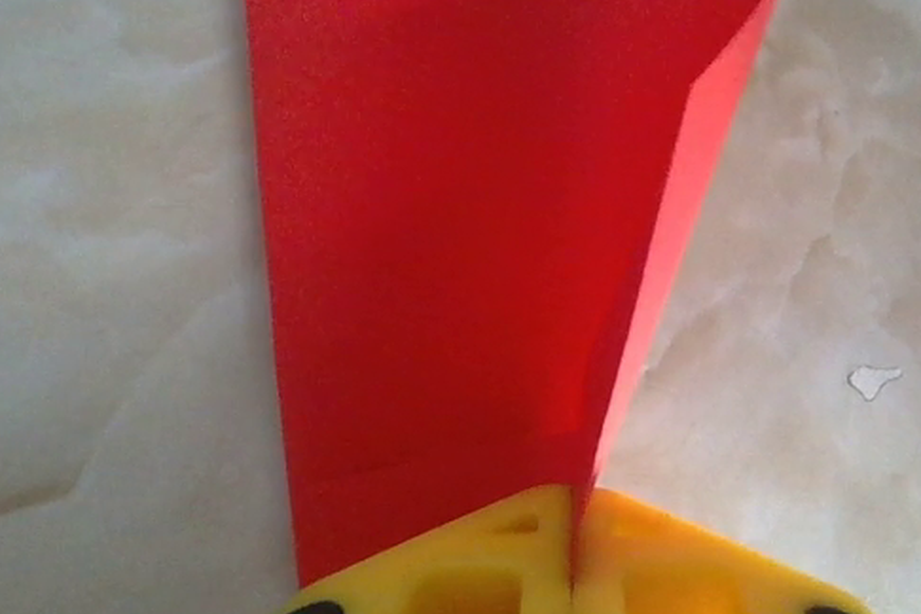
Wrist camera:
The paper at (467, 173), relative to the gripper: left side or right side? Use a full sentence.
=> Aligning the TCP with the paper at (467, 173) requires a shift to the left.
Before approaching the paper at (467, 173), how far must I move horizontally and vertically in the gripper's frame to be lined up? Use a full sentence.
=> The alignment correction needed for the paper at (467, 173) in gripper coordinates is 1.7 cm left and 3.3 cm up.
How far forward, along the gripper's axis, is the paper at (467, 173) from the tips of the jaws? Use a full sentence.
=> Counting only the direction the gripper points, the paper at (467, 173) is ahead of the jaw tips by 4.0 cm.
